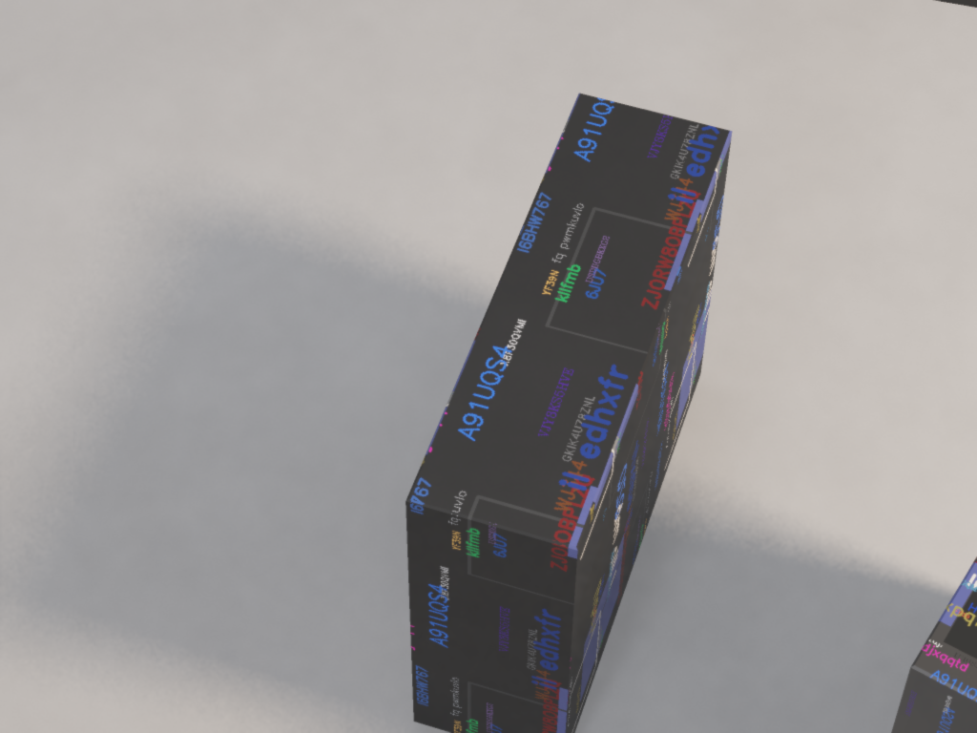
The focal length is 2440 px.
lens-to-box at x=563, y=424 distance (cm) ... 83.2
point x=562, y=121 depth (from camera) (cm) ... 112.3
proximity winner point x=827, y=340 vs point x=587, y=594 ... point x=587, y=594
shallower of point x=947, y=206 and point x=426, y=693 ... point x=426, y=693
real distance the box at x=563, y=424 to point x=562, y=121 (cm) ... 32.0
